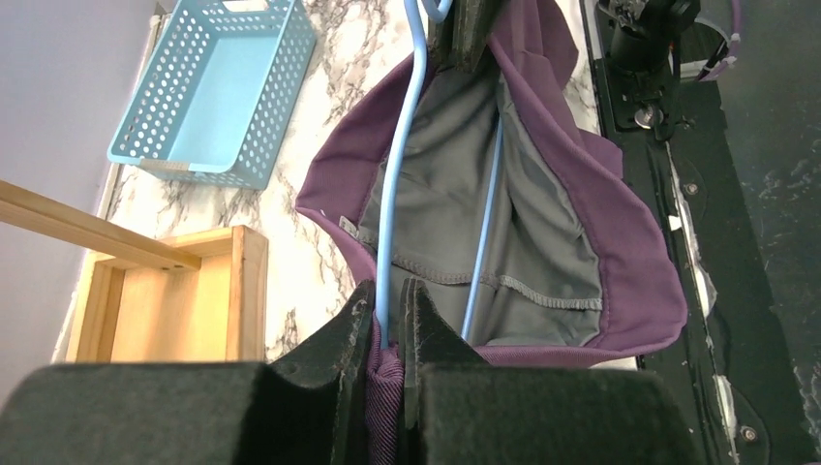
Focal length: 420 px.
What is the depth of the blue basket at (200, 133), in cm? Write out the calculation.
True size ≈ 22.9 cm
Edge pixels: (149, 62), (291, 110)
Size in pixels = √((291 - 149)² + (110 - 62)²) = 150 px
Distance from the camera = focal length × true size / size in pixels = 420 × 22.9 / 150 = 64.1 cm
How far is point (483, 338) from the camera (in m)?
0.232
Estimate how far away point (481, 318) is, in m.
0.232
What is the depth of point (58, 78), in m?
0.609
